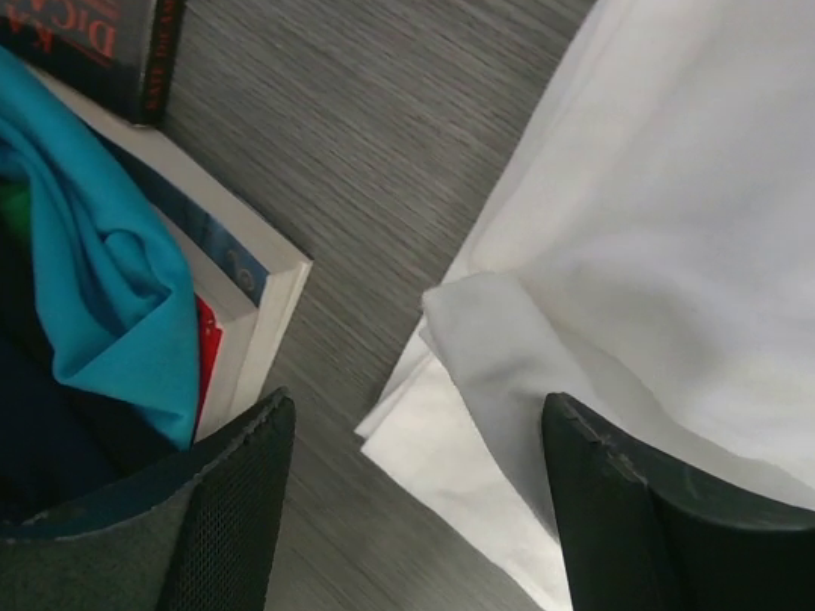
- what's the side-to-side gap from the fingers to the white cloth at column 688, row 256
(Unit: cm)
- Close to 7.2 centimeters to the right.
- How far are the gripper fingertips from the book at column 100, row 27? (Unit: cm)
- The book at column 100, row 27 is 19.8 centimeters away.
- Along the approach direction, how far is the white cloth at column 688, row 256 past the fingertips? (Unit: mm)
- 36 millimeters in the pointing direction.
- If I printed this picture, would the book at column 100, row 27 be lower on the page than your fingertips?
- No.
